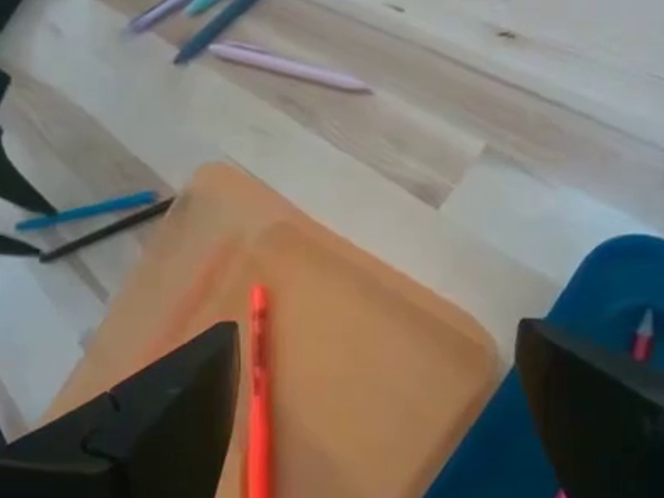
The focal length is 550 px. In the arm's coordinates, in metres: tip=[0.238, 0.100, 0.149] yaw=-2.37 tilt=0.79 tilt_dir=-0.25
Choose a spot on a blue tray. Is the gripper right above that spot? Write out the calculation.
Blue tray: pixel (663, 300)
Going straight down, the gripper lands at: (518, 379)
Gap right in the picture ≈ 0.060 m
Gap up in the picture ≈ 0.026 m
Picture right, in the arm's axes = (cos(yaw), sin(yaw)) = (cos(-2.37), sin(-2.37)) = (-0.717, -0.697)
Picture up, in the arm's axes = (-sin(yaw), cos(yaw)) = (0.697, -0.717)
Move = gap right × picture right + gap up × picture up = 0.060 × (-0.717, -0.697) + 0.026 × (0.697, -0.717) = (-0.025, -0.060) m
New position = tip + move = (0.238, 0.100) + (-0.025, -0.060) = (0.213, 0.040) m
Length of the move = √((-0.025)² + (-0.060)²) = 0.065 m
Lined up (within 0.02 m)? 0.065 ≥ 0.02, so no
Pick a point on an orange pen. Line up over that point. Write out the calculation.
Orange pen: pixel (258, 403)
Going straight down, the gripper lands at: (518, 379)
Gap right in the picture ≈ -0.141 m
Gap up in the picture ≈ -0.010 m
Picture right, in the arm's axes = (cos(yaw), sin(yaw)) = (cos(-2.37), sin(-2.37)) = (-0.717, -0.697)
Picture up, in the arm's axes = (-sin(yaw), cos(yaw)) = (0.697, -0.717)
Move = gap right × picture right + gap up × picture up = -0.141 × (-0.717, -0.697) + (-0.010) × (0.697, -0.717) = (0.094, 0.105) m
New position = tip + move = (0.238, 0.100) + (0.094, 0.105) = (0.332, 0.205) m
Length of the move = √(0.094² + 0.105²) = 0.141 m
Already lined up (within 0.02 m)? 0.141 ≥ 0.02, so no
